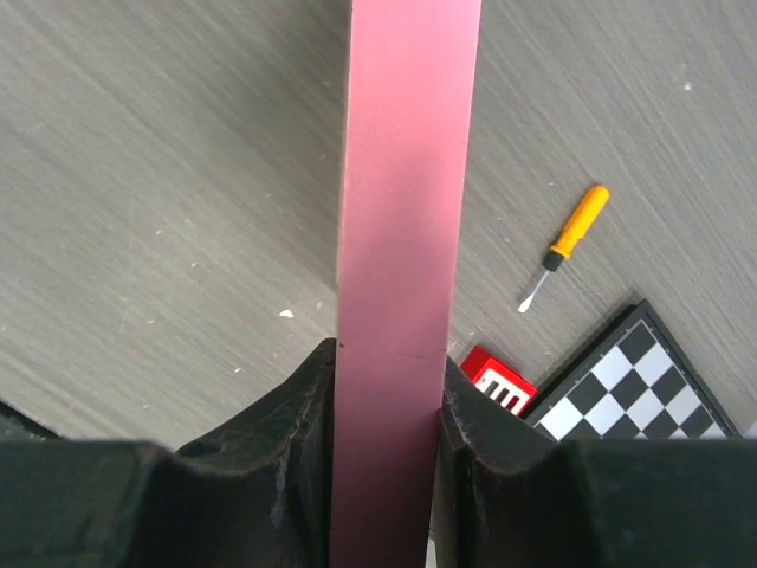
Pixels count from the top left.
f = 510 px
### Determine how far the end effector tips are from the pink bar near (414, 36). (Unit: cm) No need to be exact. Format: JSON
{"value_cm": 9}

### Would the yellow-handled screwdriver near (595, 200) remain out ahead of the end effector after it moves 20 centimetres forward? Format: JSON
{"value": true}

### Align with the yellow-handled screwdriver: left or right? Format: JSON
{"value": "right"}

